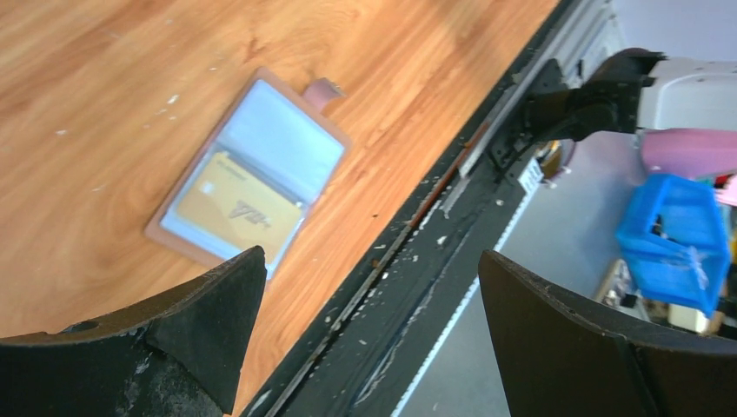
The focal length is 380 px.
Q1. From this vantage point, how far off is point (620, 41), in centimetres?
A1. 66.0 cm.

Q2. what depth is point (667, 59) at
In centimetres, please.
A2. 39.0 cm.

Q3. whats closer to the camera point (261, 400) or point (651, 294)
A3. Point (261, 400).

Q4. Need depth of point (466, 178) from the camera. In centimetres, please.
A4. 45.6 cm.

Q5. the depth at point (195, 49), in centimetres?
A5. 27.5 cm.

Q6. What distance separates point (328, 367) from the camera, in centimetres?
A6. 36.3 cm.

